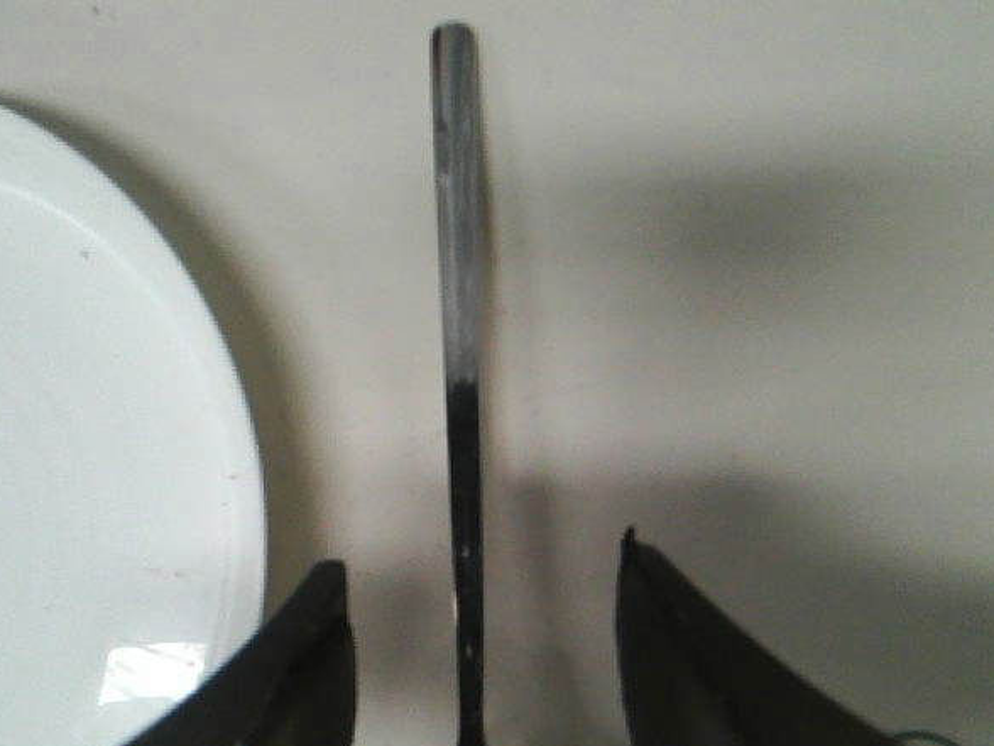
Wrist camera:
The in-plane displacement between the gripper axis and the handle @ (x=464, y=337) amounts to zero centimetres left and two centimetres up.
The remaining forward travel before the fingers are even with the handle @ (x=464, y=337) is six centimetres.
